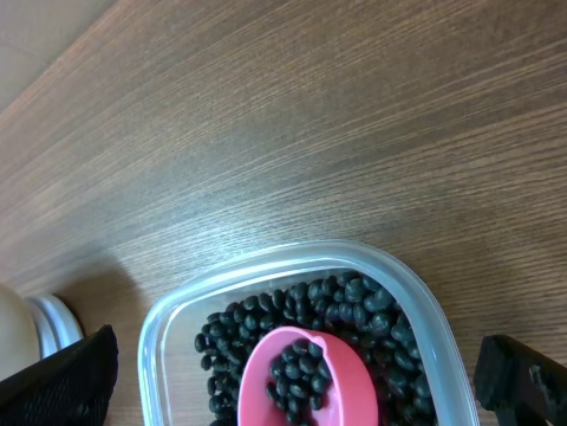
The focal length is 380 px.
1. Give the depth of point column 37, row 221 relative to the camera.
438 millimeters
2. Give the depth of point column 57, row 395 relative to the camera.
74 millimeters
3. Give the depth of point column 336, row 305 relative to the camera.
185 millimeters
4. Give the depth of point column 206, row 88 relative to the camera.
300 millimeters
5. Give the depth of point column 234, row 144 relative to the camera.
279 millimeters
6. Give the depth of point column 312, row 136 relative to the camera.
242 millimeters
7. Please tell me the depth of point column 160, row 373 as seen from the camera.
208 millimeters
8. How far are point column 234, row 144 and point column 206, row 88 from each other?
57 millimeters
